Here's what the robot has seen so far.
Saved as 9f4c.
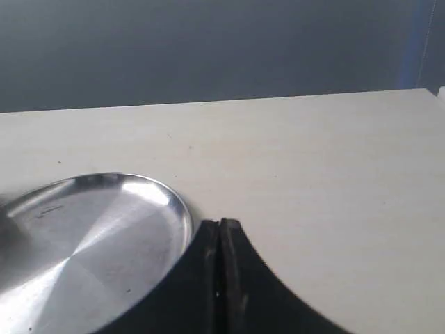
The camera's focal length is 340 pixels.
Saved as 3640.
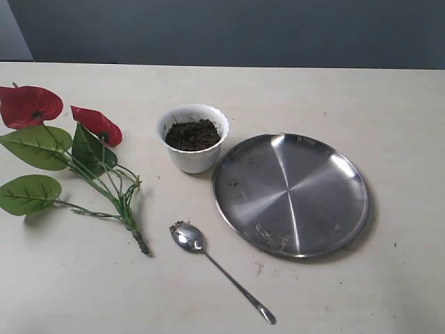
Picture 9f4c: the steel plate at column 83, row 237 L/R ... Left.
